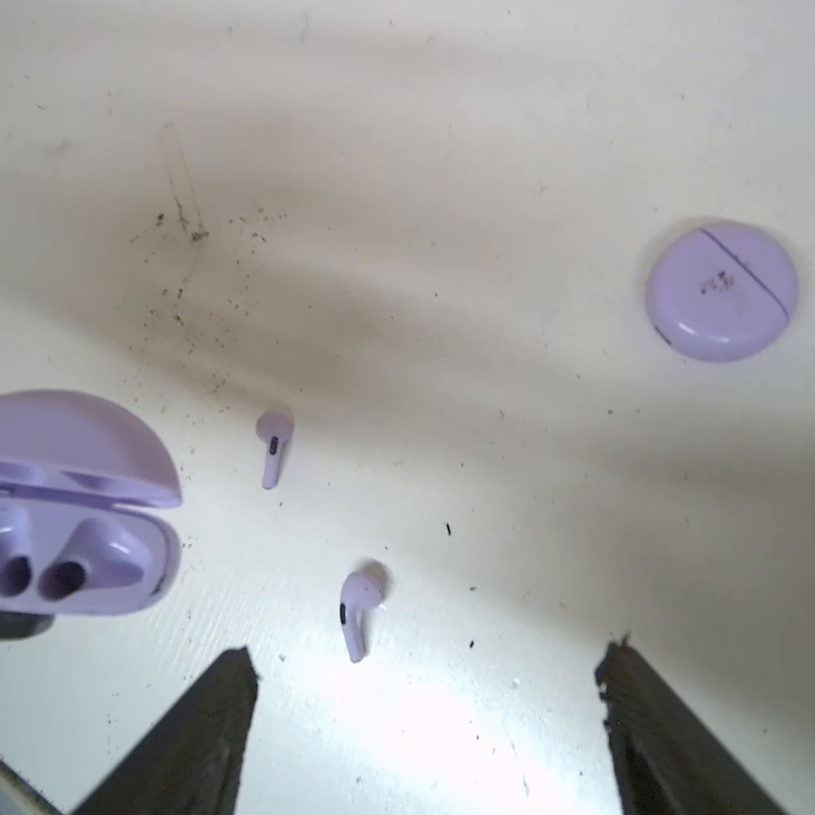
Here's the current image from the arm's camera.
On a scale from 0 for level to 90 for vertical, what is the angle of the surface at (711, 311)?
9°.
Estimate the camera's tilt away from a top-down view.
21°.
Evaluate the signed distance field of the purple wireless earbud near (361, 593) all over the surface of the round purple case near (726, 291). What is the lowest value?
142 millimetres.
